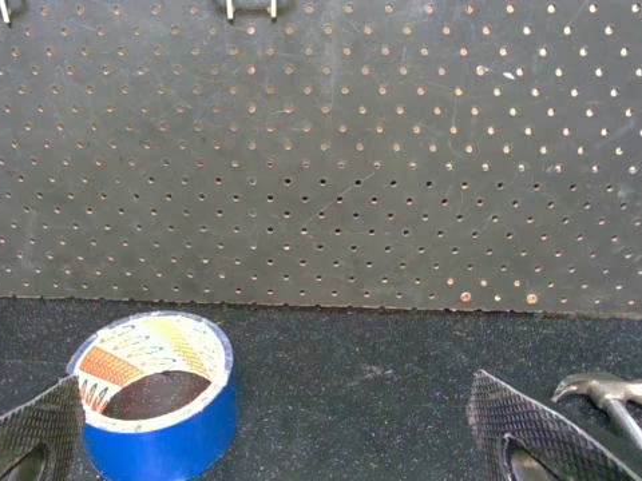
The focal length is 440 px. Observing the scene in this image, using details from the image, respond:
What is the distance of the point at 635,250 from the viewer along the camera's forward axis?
0.333m

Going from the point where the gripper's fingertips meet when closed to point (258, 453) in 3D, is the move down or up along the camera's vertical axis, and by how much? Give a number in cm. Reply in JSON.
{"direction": "down", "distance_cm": 8.9}

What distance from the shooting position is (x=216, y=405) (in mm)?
222

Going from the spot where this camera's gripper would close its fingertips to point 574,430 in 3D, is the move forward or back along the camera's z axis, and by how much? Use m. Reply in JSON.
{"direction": "back", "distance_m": 0.025}

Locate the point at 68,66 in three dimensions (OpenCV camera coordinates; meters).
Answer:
(-0.175, -0.122, 0.287)

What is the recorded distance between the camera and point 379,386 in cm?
29.0

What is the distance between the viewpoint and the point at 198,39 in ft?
0.927

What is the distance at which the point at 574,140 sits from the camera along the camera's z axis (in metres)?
0.307

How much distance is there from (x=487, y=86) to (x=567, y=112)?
0.181 feet

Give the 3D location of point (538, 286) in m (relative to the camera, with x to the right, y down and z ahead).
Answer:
(0.162, 0.035, 0.347)

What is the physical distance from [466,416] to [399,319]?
0.090 m

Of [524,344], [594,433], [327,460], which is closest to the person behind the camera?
[594,433]

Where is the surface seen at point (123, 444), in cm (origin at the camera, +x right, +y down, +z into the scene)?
(-9.4, 9.7, 19.8)

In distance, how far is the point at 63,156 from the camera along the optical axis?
30.9 centimetres

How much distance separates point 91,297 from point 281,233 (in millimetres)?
172

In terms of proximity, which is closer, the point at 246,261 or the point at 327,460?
the point at 327,460

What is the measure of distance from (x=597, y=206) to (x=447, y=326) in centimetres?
13.1

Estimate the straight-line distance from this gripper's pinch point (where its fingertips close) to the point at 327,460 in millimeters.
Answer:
171

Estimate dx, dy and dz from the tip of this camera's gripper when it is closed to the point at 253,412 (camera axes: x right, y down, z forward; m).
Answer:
(-0.032, 0.075, 0.168)

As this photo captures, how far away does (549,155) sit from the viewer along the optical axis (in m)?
0.310

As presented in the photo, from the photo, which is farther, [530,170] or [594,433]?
[530,170]

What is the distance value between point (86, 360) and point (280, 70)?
21.6 centimetres

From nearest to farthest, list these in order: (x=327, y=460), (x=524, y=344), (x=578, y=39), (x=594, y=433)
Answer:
(x=594, y=433), (x=327, y=460), (x=578, y=39), (x=524, y=344)

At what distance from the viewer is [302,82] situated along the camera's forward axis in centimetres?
29.3

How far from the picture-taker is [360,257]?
339mm

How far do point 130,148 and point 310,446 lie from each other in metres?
0.235

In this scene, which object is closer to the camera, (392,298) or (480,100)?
(480,100)
